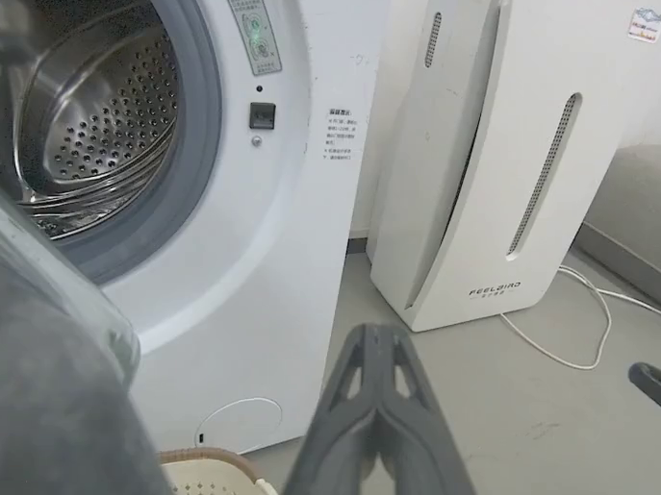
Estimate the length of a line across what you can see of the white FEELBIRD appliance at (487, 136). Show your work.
Actual span ≈ 39.4 cm
Edge pixels: (400, 113), (607, 169)
Span in the image = √((607 − 400)² + (169 − 113)²) = 214 px
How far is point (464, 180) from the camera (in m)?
0.79
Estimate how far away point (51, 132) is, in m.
0.63
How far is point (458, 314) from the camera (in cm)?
97.6
